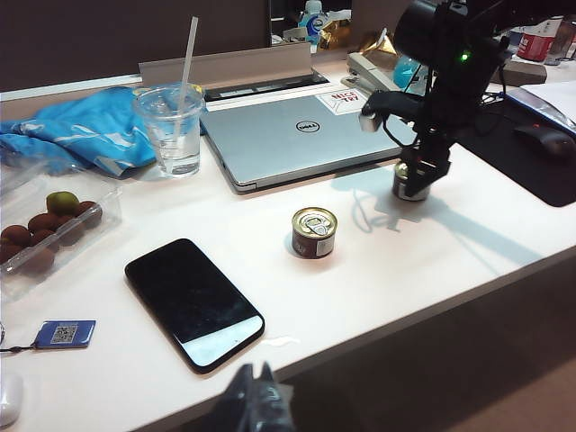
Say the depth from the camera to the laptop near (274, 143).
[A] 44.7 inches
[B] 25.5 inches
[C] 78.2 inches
[B] 25.5 inches

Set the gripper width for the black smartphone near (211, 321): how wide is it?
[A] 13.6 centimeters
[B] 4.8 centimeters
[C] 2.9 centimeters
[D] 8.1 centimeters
[D] 8.1 centimeters

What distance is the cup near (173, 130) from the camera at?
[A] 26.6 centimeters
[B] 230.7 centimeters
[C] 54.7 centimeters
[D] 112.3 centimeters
[C] 54.7 centimeters

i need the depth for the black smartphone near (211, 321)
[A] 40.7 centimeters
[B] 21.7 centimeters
[A] 40.7 centimeters

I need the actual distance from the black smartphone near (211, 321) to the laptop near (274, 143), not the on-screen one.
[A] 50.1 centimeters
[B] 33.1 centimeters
[B] 33.1 centimeters

